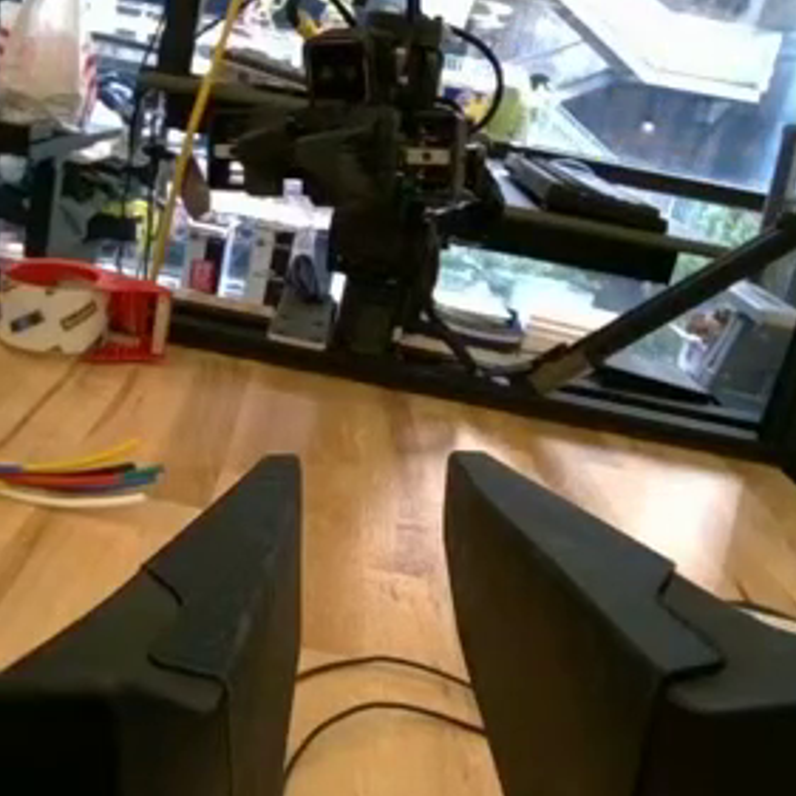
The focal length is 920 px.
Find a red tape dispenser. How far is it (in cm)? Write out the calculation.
Pixel: (94, 313)
Endpoints: (2, 297), (167, 326)
Size in pixels = sqrt((167 - 2)^2 + (326 - 297)^2) = 168 px
Actual size ≈ 12.8 cm
Depth = focal length * actual size / size in pixels = 920 * 12.8 / 168 = 70.1 cm
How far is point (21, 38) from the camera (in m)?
2.231
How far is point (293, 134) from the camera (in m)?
0.625
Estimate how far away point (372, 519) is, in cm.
54.7
